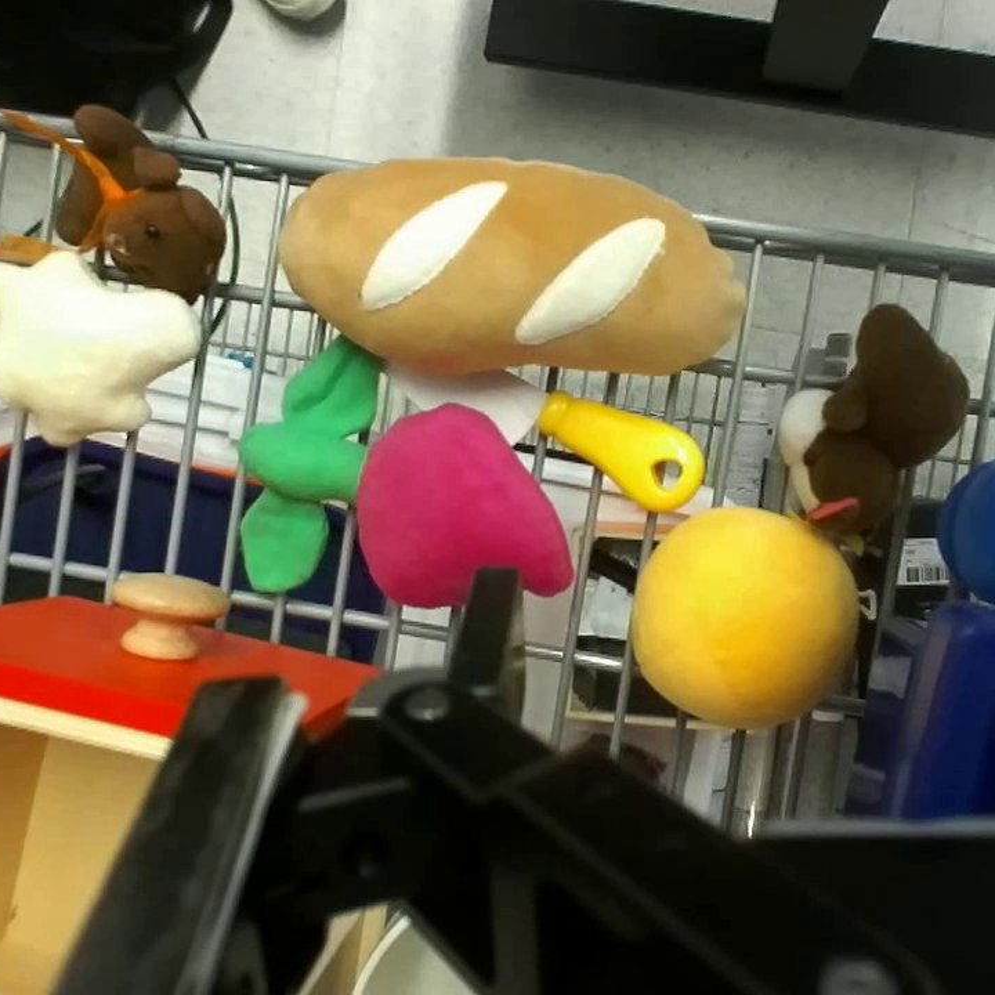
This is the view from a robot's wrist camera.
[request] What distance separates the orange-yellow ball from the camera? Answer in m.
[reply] 0.282 m
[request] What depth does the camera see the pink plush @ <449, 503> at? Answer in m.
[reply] 0.300 m
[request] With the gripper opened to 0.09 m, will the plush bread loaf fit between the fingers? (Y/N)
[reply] Y
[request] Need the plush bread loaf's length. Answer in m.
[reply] 0.136 m
